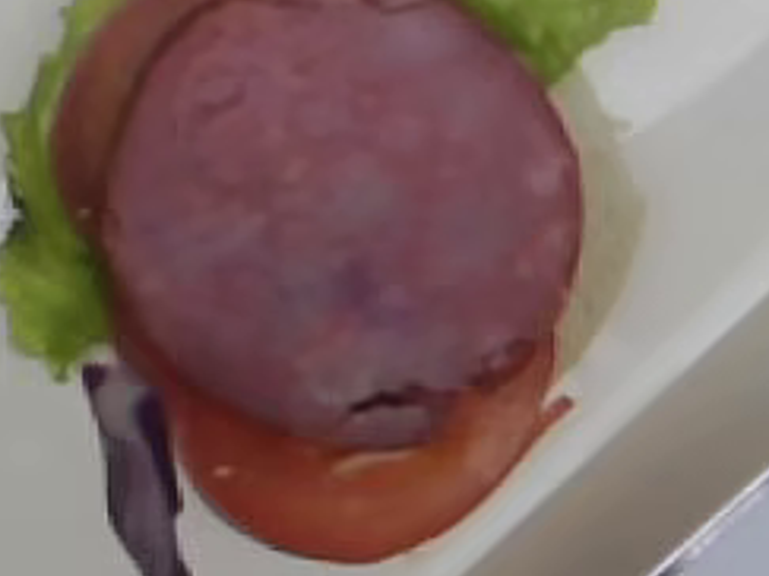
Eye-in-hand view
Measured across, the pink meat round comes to six centimetres.
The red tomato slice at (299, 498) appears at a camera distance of twenty-two centimetres.
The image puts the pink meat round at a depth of twenty centimetres.
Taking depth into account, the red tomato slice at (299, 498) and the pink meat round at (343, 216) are four centimetres apart.
